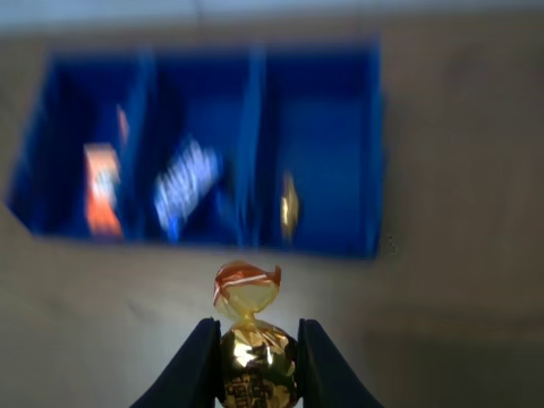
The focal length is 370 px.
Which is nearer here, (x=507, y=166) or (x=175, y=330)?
(x=175, y=330)

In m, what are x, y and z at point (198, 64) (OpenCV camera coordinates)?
(-0.065, -0.124, 0.328)

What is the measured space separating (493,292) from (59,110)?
16.04 inches

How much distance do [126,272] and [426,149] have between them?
11.95 inches

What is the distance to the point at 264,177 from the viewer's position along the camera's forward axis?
1.019ft

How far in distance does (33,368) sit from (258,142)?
0.285 metres

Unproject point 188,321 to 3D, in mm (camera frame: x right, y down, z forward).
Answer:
(-73, 103, 322)

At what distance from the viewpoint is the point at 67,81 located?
0.345m

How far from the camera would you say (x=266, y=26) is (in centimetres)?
41.7

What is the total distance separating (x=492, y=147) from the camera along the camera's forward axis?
341 millimetres

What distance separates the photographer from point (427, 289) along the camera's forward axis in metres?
0.308

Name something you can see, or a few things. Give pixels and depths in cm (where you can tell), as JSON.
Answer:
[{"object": "gold-wrapped candy", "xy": [245, 305]}, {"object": "blue tray", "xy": [187, 237], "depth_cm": 31.1}, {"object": "blue candy", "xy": [184, 180], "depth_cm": 29.4}]

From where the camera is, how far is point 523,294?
29.7 centimetres

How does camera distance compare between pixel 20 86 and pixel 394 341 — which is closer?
pixel 394 341

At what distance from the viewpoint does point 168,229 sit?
0.294 m

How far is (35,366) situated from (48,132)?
0.210 m

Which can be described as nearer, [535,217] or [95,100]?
[535,217]

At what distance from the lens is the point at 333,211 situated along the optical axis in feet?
1.102
